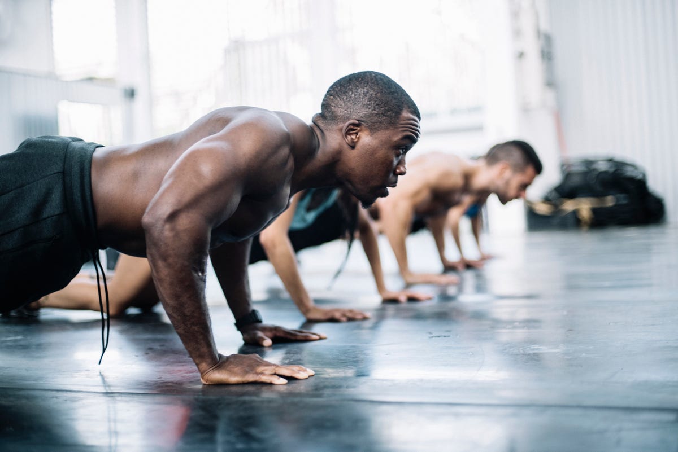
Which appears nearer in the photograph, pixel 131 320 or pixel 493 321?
pixel 493 321

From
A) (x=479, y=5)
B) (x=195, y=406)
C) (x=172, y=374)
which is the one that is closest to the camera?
(x=195, y=406)

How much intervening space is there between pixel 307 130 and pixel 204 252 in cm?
40

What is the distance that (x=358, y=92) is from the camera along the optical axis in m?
1.57

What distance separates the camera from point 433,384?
4.36 feet

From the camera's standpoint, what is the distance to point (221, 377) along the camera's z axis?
4.58 ft

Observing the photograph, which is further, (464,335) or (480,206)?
(480,206)

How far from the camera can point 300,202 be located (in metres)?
2.71

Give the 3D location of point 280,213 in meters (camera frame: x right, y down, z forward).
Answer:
(-0.13, -0.03, 1.59)

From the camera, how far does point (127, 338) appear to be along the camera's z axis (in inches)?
82.9

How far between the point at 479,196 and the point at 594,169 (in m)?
4.08

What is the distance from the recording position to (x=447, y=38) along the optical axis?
838 centimetres

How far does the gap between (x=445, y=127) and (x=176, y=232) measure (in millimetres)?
7584

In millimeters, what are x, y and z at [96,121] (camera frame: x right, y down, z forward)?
(-2198, -949, 6348)

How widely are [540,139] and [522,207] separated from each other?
1.22 metres

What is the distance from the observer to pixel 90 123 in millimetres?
6195

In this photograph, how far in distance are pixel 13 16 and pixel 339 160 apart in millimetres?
4937

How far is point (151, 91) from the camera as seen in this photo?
23.9 feet

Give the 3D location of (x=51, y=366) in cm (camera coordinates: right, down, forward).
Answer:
(-69, 34, 168)

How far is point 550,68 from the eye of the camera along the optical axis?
897cm

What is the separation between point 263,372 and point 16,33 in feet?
16.7

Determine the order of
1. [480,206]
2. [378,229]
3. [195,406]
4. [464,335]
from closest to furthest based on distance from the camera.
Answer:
[195,406] → [464,335] → [480,206] → [378,229]

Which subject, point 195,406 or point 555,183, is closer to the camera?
point 195,406
